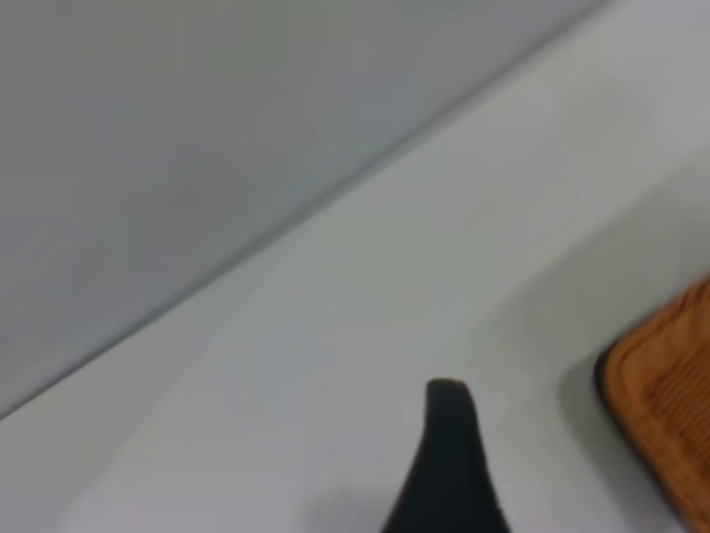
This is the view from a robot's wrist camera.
* **range to the brown basket near [666, 412] (centimeters):** 54.7
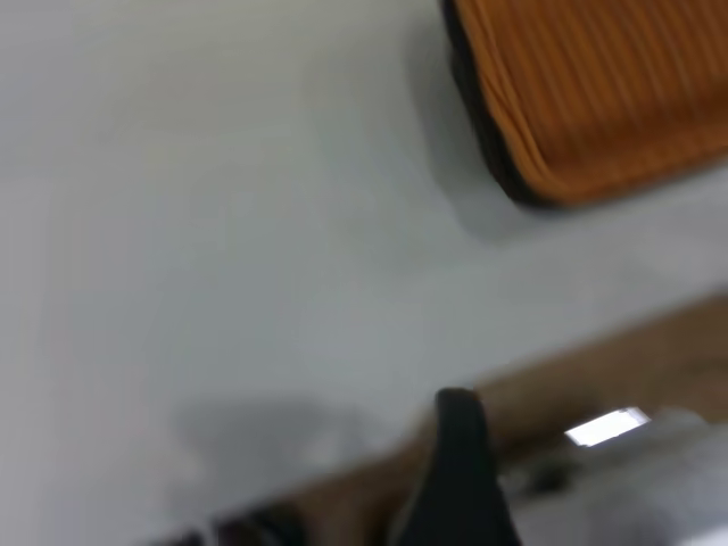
* **range to the stacked baskets near [603, 91] (centimeters):** 51.3
